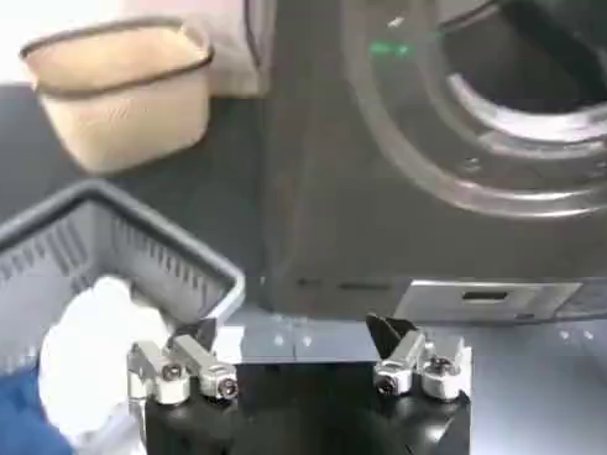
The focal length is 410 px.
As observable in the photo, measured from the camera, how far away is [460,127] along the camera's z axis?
18.07 inches

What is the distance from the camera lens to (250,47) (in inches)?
46.11

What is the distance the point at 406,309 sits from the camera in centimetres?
69.1

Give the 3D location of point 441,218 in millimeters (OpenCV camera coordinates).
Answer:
(181, -12, 551)

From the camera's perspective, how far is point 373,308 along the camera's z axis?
0.69 m

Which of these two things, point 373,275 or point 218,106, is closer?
point 373,275

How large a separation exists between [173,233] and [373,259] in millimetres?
285

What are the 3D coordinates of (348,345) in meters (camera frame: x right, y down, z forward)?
(0.074, 0.199, 0.689)

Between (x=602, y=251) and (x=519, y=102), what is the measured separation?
34.1cm

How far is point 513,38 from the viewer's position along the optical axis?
1.355 feet

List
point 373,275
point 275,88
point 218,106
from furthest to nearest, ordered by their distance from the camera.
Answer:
point 218,106 > point 373,275 > point 275,88

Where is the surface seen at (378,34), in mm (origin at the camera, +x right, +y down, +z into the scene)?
(68, -176, 378)

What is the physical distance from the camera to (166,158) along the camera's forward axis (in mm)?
1045

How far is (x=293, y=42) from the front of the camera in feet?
1.33

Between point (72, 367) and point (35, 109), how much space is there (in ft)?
3.21

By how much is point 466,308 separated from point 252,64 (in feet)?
2.98

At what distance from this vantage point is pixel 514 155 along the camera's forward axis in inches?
19.35

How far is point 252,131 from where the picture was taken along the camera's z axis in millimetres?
1163

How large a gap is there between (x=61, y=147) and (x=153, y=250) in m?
0.72

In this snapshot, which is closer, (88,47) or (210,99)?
(88,47)

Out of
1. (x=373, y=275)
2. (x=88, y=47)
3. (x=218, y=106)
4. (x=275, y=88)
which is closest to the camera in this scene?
(x=275, y=88)

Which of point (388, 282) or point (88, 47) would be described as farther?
point (88, 47)

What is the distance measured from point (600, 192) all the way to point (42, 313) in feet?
2.59
